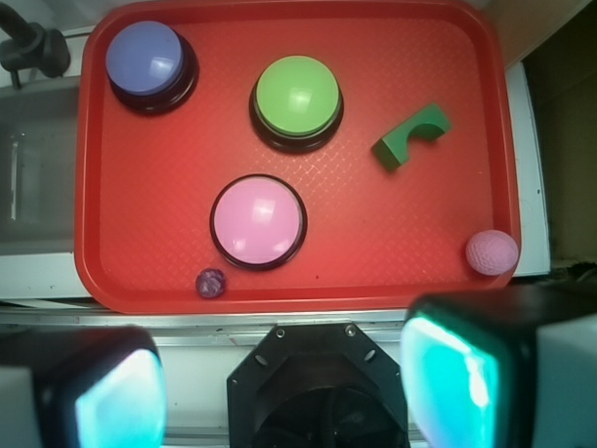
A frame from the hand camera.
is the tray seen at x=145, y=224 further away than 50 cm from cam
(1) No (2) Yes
1

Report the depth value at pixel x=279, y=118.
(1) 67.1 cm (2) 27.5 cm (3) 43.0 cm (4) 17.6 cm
2

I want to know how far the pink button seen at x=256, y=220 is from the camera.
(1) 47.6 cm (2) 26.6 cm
2

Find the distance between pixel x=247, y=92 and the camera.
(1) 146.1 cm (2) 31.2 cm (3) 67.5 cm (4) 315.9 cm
2

